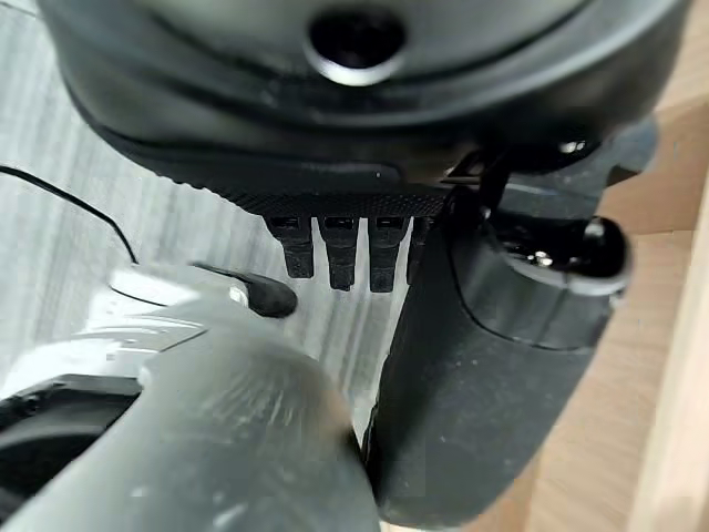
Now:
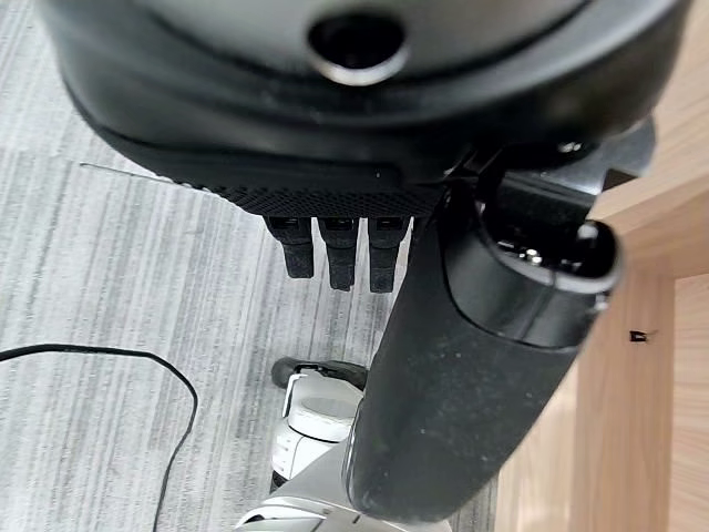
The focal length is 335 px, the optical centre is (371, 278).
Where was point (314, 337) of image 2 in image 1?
[226, 243]
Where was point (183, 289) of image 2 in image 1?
[68, 166]
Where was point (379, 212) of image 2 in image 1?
on the gripper
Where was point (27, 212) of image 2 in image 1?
out of view
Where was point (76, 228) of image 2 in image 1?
out of view
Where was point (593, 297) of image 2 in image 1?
on the gripper
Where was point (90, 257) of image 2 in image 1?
out of view
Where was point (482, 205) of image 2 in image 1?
on the gripper
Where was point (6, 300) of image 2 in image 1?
out of view
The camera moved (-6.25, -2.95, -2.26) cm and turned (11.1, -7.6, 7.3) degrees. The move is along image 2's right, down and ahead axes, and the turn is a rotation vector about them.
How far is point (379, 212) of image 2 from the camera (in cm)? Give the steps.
Same point in image 1: it moves with the camera, so can't triangulate
Estimated depth ~ 9.2 cm
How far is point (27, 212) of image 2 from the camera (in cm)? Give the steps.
Same point in image 1: out of view, so can't triangulate
Estimated depth ~ 58.6 cm
